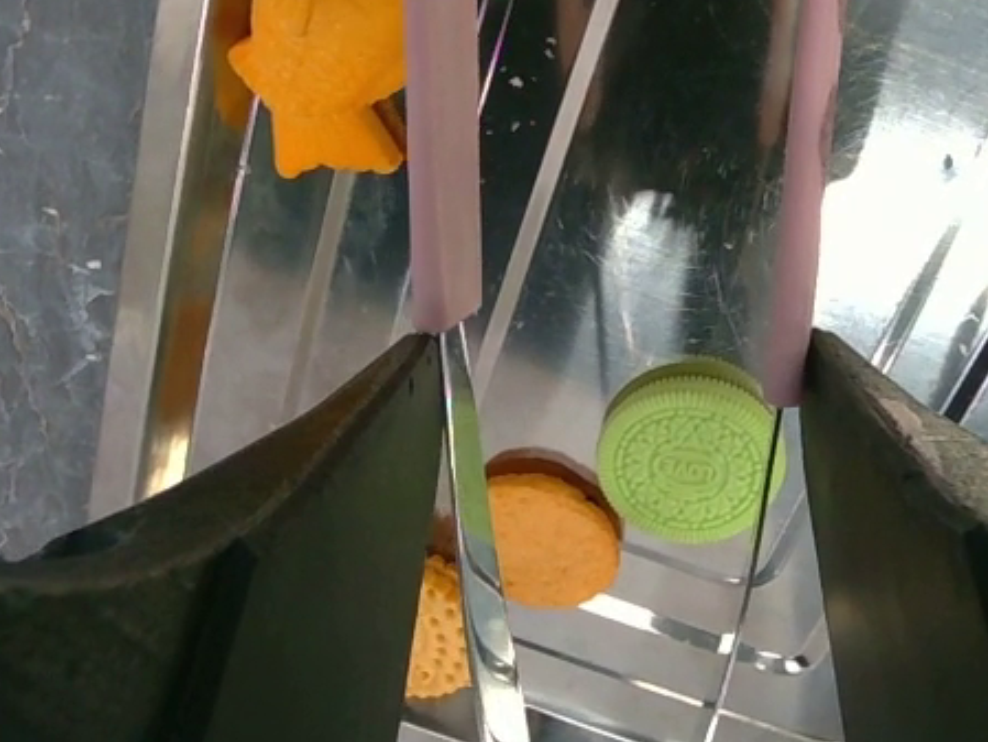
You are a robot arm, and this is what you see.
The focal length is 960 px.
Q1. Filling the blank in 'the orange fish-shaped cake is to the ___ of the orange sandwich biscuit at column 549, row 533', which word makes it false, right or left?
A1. right

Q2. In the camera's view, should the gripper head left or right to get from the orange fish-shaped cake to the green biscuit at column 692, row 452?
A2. right

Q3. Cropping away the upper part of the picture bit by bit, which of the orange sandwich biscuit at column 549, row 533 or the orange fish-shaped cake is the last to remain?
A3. the orange sandwich biscuit

